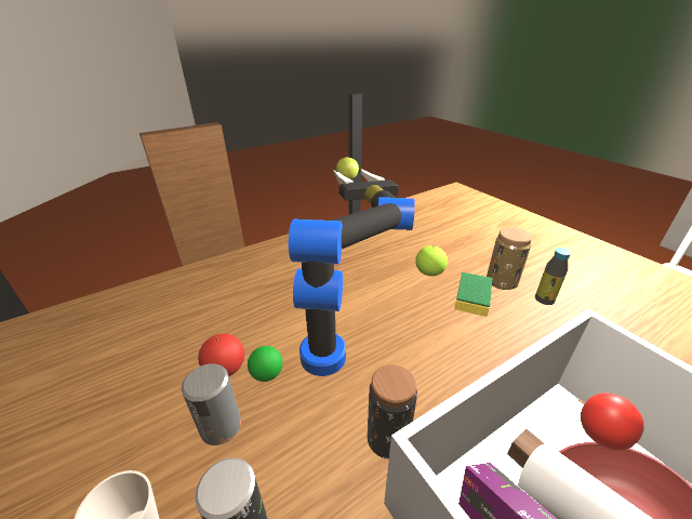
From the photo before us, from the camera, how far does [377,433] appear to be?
0.52 metres

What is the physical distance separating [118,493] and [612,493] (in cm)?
58.3

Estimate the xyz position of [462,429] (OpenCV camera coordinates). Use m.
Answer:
(0.159, 0.233, 0.488)

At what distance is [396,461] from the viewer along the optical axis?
0.41 metres

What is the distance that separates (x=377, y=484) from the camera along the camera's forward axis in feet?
1.70

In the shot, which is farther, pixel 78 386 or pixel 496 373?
pixel 78 386

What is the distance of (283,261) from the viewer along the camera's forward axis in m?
1.00

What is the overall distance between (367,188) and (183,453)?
63.3 cm

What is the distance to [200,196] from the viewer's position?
2.25 metres

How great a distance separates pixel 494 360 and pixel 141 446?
642 mm

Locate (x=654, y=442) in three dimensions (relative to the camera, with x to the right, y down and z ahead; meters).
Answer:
(0.466, 0.276, 0.538)

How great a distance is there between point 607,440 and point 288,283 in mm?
688

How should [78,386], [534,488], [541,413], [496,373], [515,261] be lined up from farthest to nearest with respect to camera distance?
[515,261] → [78,386] → [541,413] → [496,373] → [534,488]

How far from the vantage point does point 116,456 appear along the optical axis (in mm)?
554

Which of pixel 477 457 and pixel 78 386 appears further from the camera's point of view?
pixel 78 386

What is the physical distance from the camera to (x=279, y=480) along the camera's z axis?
0.52 metres

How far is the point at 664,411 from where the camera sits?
0.51 meters
